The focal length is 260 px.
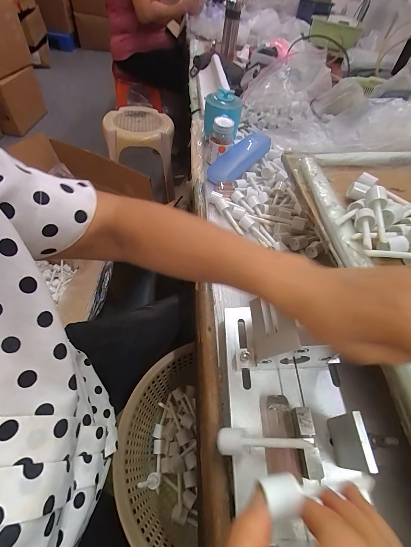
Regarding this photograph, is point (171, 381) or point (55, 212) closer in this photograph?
point (55, 212)

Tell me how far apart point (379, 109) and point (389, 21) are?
4.736 ft

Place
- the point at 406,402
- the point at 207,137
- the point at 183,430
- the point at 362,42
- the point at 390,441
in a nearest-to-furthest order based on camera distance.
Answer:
the point at 406,402, the point at 390,441, the point at 183,430, the point at 207,137, the point at 362,42

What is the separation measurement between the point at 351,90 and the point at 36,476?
75.3 cm

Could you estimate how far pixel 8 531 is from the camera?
0.138 metres

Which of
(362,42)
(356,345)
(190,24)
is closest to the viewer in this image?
(356,345)

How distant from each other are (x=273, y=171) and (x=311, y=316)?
1.313 feet

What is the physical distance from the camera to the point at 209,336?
0.311 m

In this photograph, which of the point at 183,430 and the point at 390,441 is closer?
the point at 390,441

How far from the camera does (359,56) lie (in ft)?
3.765

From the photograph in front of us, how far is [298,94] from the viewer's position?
61.9 cm

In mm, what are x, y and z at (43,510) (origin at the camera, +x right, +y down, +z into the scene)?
(-95, 140, 152)

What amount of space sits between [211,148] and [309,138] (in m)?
0.185

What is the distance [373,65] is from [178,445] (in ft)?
5.059

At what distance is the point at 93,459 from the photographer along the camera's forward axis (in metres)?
0.254

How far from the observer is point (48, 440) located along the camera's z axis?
166 millimetres

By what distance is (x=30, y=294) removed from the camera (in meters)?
0.173

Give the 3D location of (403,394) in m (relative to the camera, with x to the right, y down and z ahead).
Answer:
(0.148, 0.090, 0.193)

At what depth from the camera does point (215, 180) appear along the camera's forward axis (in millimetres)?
499

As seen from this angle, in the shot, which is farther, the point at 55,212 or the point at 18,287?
the point at 55,212

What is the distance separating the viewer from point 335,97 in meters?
0.545

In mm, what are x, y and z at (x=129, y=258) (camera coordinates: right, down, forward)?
(-75, -15, 254)

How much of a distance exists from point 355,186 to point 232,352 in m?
0.258
